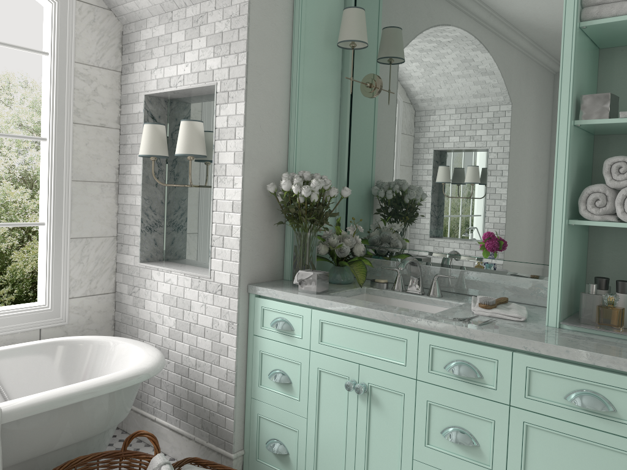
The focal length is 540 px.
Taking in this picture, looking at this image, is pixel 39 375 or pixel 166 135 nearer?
pixel 39 375

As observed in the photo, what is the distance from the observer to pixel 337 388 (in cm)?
263

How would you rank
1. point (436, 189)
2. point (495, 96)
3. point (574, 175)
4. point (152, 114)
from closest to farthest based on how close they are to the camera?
point (574, 175)
point (495, 96)
point (436, 189)
point (152, 114)

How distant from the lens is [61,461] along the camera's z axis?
2477 millimetres

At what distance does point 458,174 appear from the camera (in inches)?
118

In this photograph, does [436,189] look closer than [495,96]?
No

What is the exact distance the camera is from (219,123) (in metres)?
3.04

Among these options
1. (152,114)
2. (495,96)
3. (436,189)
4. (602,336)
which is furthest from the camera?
(152,114)

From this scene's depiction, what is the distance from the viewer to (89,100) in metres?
3.50

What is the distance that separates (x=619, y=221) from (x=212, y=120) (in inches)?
89.9

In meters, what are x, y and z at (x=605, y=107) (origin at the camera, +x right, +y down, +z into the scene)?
(1.18, -0.42, 2.19)

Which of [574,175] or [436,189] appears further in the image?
[436,189]

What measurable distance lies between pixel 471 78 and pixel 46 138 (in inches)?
100

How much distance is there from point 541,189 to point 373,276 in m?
1.11

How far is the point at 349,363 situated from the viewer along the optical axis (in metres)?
2.58

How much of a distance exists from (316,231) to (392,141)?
29.5 inches

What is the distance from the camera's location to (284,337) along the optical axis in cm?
284

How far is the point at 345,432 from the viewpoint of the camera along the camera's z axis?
2597 mm

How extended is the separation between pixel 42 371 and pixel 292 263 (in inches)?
60.2

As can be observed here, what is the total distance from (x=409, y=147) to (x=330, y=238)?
2.33 feet

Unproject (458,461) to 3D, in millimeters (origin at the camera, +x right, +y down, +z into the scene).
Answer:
(600, 1030, 2237)

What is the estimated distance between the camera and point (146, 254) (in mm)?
3564

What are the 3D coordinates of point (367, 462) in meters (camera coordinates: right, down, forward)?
(0.25, 1.16, 2.52)
